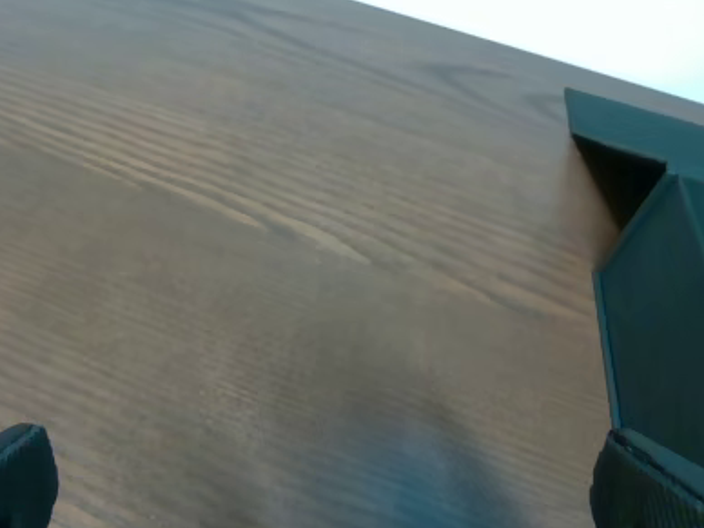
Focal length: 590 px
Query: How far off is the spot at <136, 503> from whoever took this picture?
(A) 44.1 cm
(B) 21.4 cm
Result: B
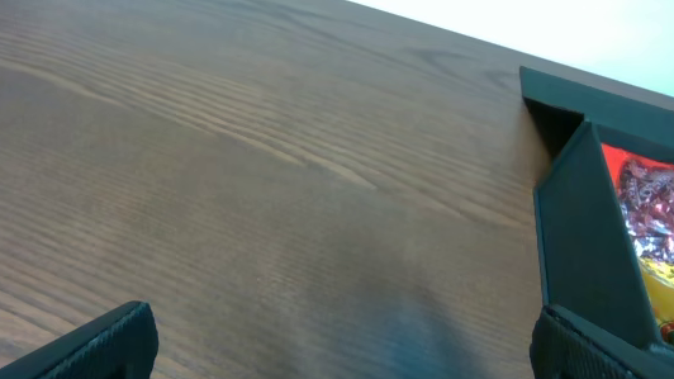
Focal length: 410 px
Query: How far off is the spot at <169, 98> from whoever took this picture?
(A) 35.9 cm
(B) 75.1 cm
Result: A
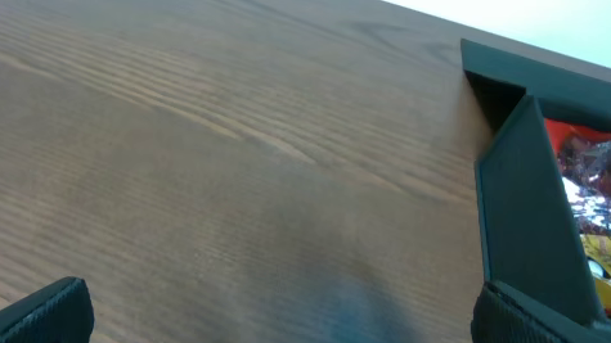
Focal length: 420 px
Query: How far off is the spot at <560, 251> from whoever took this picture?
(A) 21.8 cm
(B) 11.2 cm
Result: A
